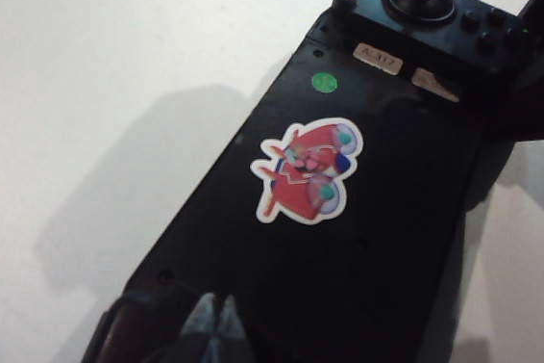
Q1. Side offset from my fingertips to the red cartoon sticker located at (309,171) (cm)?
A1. right by 2.5 centimetres

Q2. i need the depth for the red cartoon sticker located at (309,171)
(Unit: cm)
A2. about 14.7 centimetres

